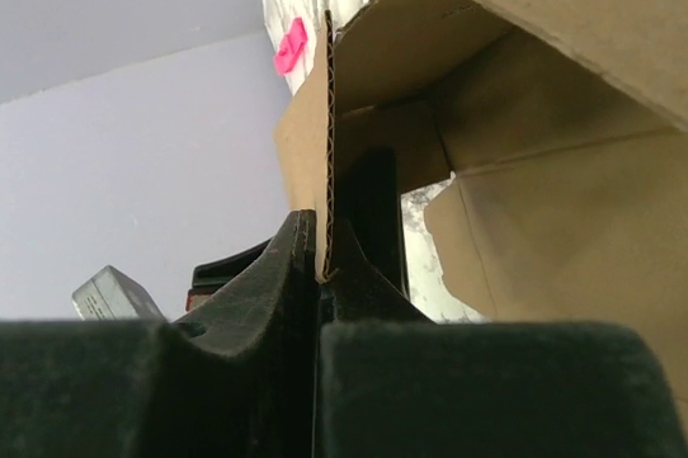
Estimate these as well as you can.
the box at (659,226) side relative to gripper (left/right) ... right
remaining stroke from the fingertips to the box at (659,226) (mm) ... 11
